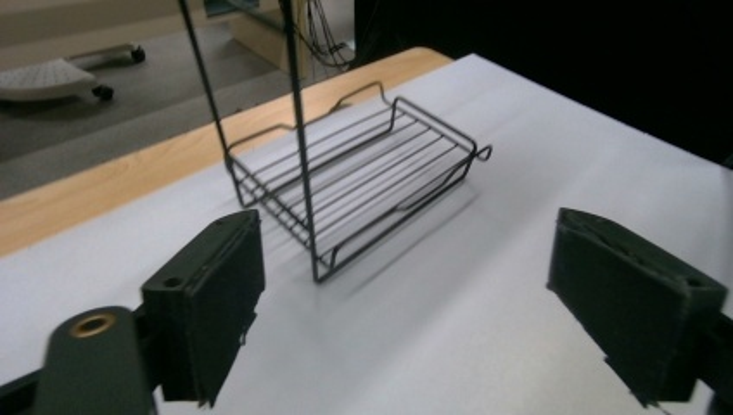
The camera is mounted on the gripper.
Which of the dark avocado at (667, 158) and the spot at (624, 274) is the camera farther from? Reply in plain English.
This photo doesn't show any dark avocado.
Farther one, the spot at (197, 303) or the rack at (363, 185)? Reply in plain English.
Comparing the spot at (197, 303) with the rack at (363, 185), the object at greater depth is the rack at (363, 185).
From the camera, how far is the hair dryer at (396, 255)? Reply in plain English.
I can't spot any hair dryer.
